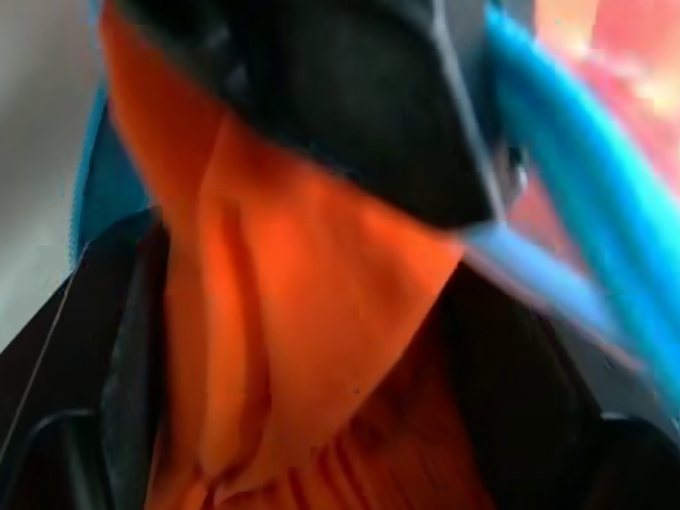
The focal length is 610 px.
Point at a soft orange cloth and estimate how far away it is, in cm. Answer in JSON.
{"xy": [292, 327], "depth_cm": 6.7}
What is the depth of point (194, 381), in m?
0.072
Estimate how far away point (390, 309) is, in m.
0.066
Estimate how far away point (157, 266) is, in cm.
7.8
